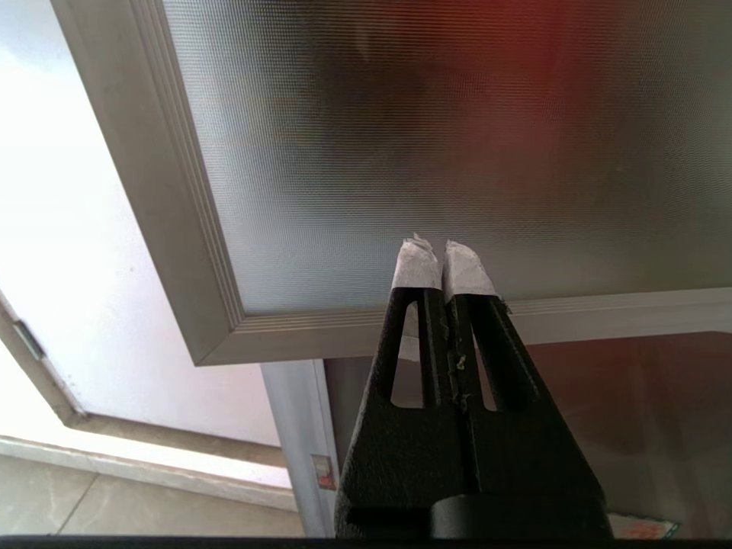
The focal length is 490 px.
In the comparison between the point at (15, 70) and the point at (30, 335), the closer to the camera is the point at (15, 70).
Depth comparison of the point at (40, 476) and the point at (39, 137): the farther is the point at (40, 476).
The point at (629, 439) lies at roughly 0.455 meters from the camera.
